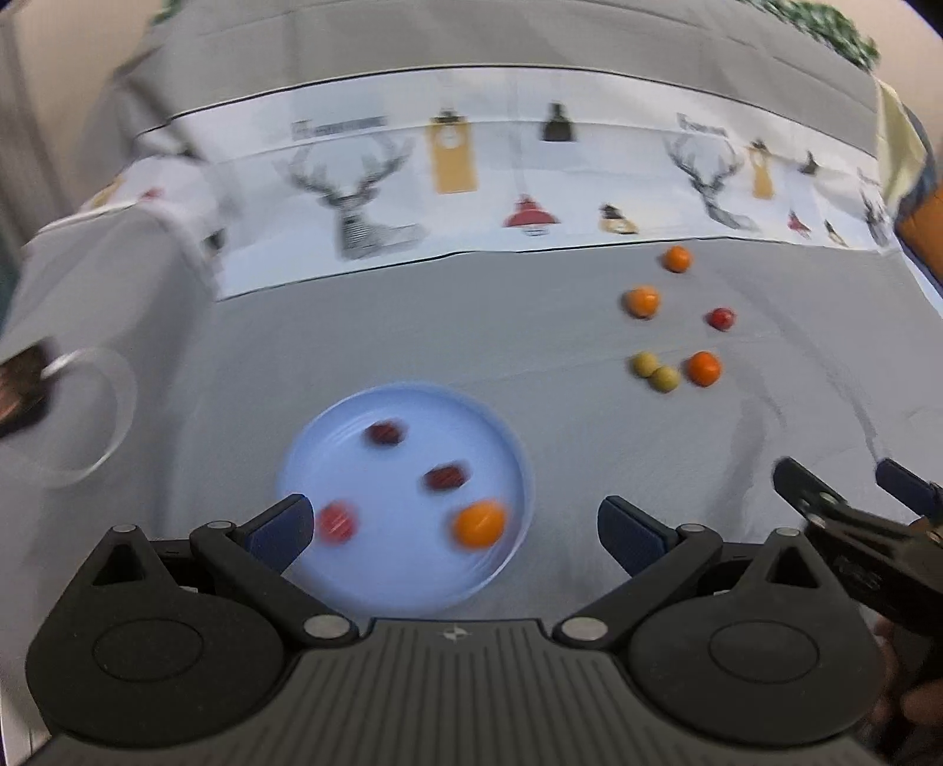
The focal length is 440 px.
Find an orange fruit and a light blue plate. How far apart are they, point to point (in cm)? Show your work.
Orange fruit: at (481, 524), depth ≈ 30.9 cm
Light blue plate: at (353, 565), depth ≈ 30.7 cm
Difference across the image ≈ 10.2 cm
Depth difference = 30.9 − 30.7 = 0.2 cm
Distance = √(difference across the image² + depth difference²) = √(10.2² + 0.2²) = 10.2 cm
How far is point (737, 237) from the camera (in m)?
0.607
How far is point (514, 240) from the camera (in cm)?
57.5
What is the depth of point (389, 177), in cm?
56.9
